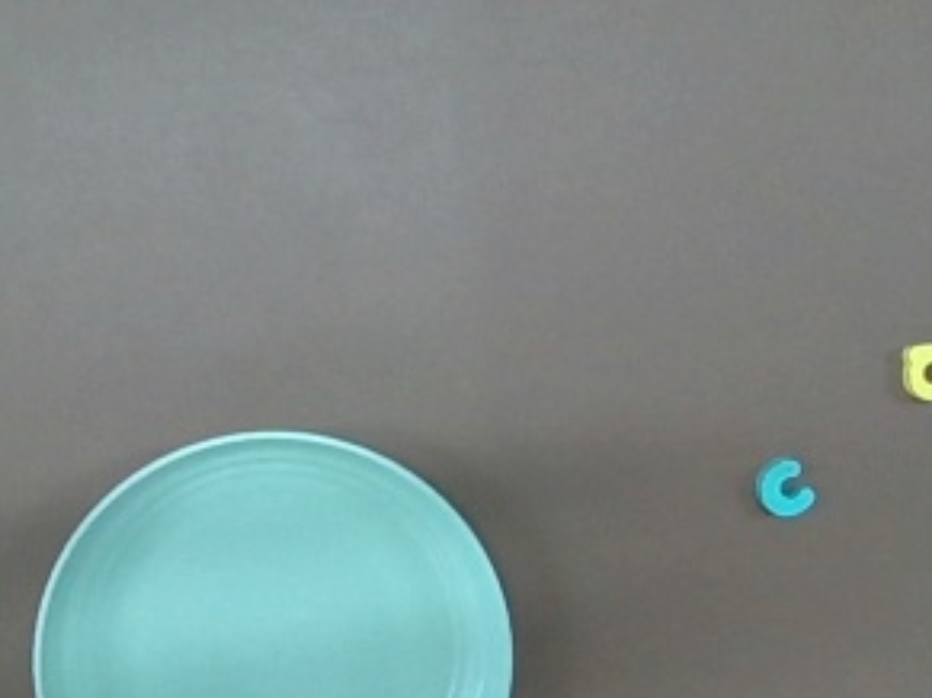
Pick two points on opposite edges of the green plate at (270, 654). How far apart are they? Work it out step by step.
Actual span ≈ 19.7 cm
Edge pixels: (36, 661), (510, 661)
Apparent span = 510 − 36 = 474 px
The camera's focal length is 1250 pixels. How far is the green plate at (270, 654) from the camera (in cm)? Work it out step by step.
Distance from the camera = focal length × actual span / apparent span = 1250 × 19.7 / 474 = 52.0 cm
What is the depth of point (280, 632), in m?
0.535
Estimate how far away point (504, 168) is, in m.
0.516
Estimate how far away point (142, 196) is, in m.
0.508
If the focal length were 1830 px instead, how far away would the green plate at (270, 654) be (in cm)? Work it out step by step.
Distance from the camera = focal length × actual span / apparent span = 1830 × 19.7 / 474 = 76.1 cm
